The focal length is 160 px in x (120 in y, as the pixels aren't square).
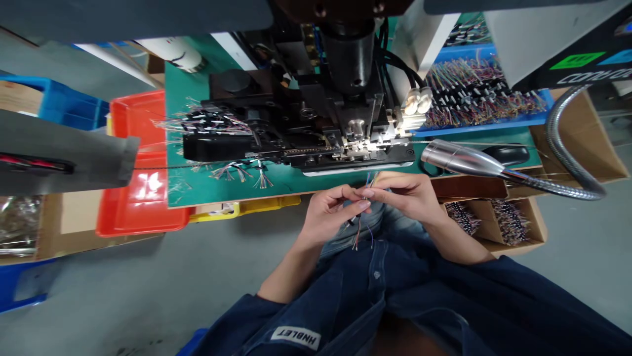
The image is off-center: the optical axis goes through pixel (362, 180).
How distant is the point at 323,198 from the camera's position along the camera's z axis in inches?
9.30

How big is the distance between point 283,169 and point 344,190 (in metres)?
0.179

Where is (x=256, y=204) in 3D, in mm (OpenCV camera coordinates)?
(-417, 126, 615)

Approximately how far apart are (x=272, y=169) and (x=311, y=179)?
0.092 m

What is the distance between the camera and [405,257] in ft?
1.079

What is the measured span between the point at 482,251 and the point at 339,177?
336 millimetres

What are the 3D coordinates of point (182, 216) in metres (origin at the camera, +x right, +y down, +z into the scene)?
(-0.550, 0.147, 0.475)

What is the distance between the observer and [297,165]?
0.857 feet

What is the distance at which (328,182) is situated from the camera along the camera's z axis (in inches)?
13.06

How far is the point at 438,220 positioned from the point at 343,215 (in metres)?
0.143

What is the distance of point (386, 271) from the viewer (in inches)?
12.17

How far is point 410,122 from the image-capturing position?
19.6cm

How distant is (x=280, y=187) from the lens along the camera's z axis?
0.328 meters

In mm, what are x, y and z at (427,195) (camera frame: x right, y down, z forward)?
(93, 29, 220)

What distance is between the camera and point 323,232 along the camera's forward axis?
0.216 metres

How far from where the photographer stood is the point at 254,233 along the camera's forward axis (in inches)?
40.61

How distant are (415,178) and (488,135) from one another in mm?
287
